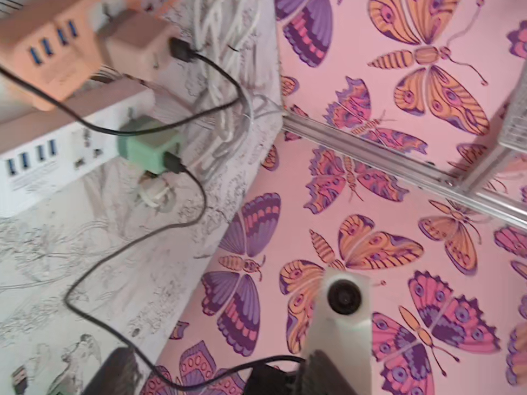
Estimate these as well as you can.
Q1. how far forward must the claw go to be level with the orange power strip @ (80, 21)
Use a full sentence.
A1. The fingertips would come level with the orange power strip @ (80, 21) after a forward move of 7.8 inches.

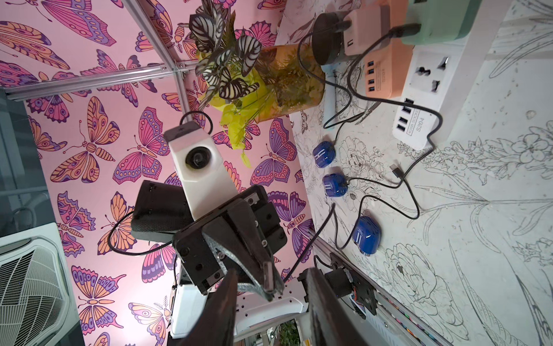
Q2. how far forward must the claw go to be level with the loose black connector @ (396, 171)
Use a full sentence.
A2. The fingertips would come level with the loose black connector @ (396, 171) after a forward move of 8.4 inches.

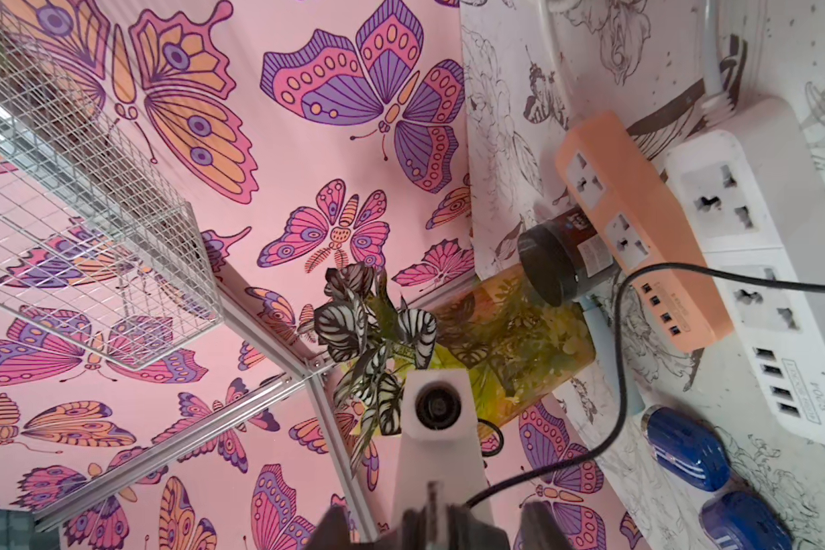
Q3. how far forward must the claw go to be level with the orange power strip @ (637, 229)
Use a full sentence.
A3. The fingertips would come level with the orange power strip @ (637, 229) after a forward move of 8.4 inches.

